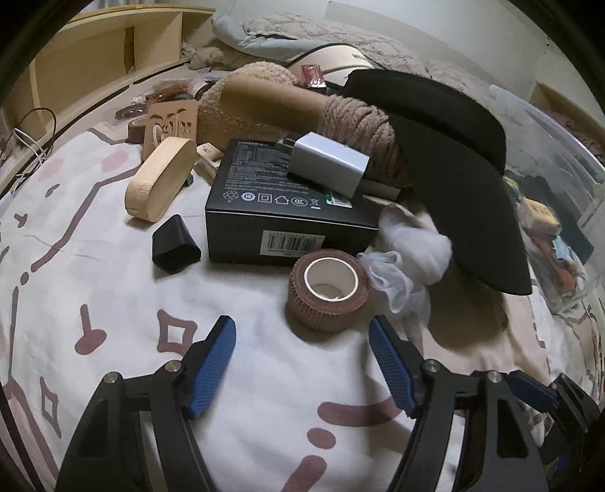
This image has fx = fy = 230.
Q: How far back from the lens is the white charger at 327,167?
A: 13 cm.
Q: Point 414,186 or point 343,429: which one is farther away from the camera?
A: Point 414,186.
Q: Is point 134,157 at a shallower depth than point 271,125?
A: No.
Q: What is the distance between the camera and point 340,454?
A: 8 cm.
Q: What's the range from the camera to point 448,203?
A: 11 cm.
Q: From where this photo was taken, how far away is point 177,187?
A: 18 cm.
